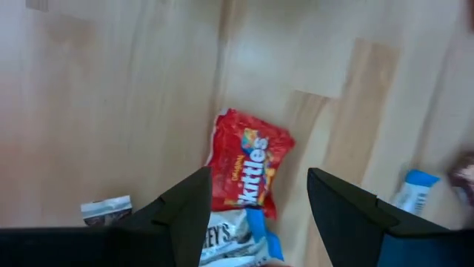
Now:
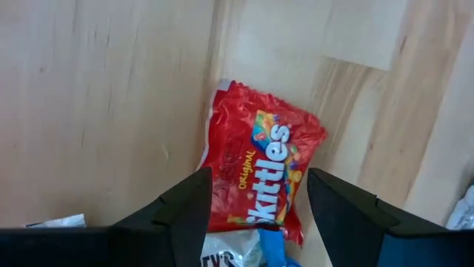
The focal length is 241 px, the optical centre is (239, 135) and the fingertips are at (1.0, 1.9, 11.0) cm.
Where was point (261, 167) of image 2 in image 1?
[247, 166]
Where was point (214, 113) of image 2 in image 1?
[217, 129]
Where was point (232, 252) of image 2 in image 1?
[227, 223]
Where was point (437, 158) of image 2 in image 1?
[379, 161]
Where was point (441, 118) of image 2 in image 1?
[381, 132]
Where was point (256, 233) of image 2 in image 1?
[244, 211]
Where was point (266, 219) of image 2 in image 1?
[251, 201]
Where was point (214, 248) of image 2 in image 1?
[215, 222]
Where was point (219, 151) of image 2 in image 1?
[219, 155]
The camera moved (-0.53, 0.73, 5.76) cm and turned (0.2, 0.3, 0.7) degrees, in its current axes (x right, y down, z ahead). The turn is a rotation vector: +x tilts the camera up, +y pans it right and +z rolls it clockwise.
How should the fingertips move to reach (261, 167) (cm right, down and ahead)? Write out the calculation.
In image 1: (247, 166)
Lens distortion: small
With the camera's turn undone = (247, 166) rotated by (-0.2, -0.3, -0.7) degrees = (246, 167)
Shift in x = 246 - 261 = -15 px
Pixels from centre = 246 - 239 = 7 px
Depth = (focal length × move right - pixels from centre × move ahead) / shift = (241 × (-0.53) - 7 × 5.76) / (-15) = (-127.73 - 40.32) / (-15) = -168.05 / (-15) = 11.2 cm
Right of the camera = (x - centre x) × depth / focal length = (261 - 239) × 11.2 / 241 = 1.0 cm
Down from the camera = (y - centre y) × depth / focal length = (167 - 135) × 11.2 / 241 = 1.5 cm
From the fingertips = (right, down, depth) - fingertips = (1.0, 1.5, 11.2) - (1.0, 1.9, 11.0) = (0.0, -0.4, 0.2) cm
Between the fingers? yes
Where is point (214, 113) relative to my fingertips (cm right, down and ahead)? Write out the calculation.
In image 1: (217, 129)
Lens distortion: small
With the camera's turn undone = (217, 129) rotated by (-0.2, -0.3, -0.7) degrees = (216, 130)
Shift in y = 130 - 113 = 17 px
Pixels from centre = 130 - 135 = -5 px
Depth = (focal length × move down - pixels from centre × move ahead) / shift = (241 × 0.73 - (-5) × 5.76) / 17 = (175.93 - (-28.8)) / 17 = 204.73 / 17 = 12.0 cm
Right of the camera = (x - centre x) × depth / focal length = (214 - 239) × 12.0 / 241 = -1.2 cm
Down from the camera = (y - centre y) × depth / focal length = (113 - 135) × 12.0 / 241 = -1.1 cm
From the fingertips = (right, down, depth) - fingertips = (-1.2, -1.1, 12.0) - (1.0, 1.9, 11.0) = (-2.2, -3.0, 1.0) cm
Between the fingers? no
